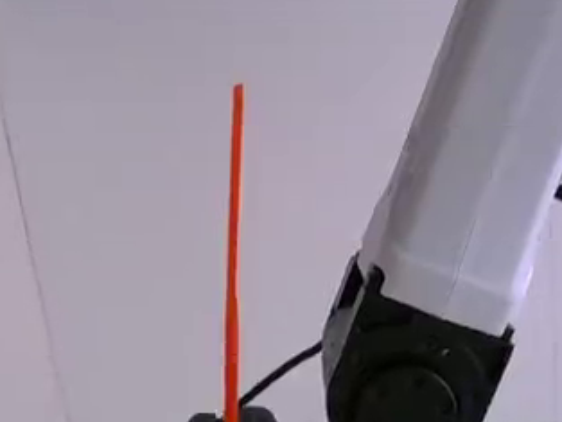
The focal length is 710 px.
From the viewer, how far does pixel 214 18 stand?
0.733 m

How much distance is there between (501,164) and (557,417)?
712mm

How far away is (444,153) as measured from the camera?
250 millimetres

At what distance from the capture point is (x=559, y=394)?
0.853m

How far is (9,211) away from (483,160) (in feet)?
2.059

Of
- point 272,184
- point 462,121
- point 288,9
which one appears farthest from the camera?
point 272,184

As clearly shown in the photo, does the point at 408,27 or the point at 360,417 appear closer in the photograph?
the point at 360,417

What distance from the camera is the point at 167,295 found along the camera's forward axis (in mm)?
819

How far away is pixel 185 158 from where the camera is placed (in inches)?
30.46

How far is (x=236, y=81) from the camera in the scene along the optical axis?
2.463 feet

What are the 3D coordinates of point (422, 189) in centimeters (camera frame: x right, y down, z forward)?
(5.0, -0.8, 25.3)

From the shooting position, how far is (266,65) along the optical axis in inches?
29.38

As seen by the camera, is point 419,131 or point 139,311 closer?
point 419,131

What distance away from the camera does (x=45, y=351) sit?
824mm

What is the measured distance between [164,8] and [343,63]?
0.649ft

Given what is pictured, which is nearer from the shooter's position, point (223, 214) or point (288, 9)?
point (288, 9)

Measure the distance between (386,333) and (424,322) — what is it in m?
0.014

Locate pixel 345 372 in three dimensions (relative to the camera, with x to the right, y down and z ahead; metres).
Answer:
(0.023, 0.059, 0.260)

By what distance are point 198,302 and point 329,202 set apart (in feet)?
0.633

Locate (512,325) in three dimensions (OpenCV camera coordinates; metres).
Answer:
(0.082, 0.041, 0.258)

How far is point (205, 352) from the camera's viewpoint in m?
0.841

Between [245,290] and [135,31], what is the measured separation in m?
0.314

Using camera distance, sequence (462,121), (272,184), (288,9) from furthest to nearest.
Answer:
(272,184)
(288,9)
(462,121)
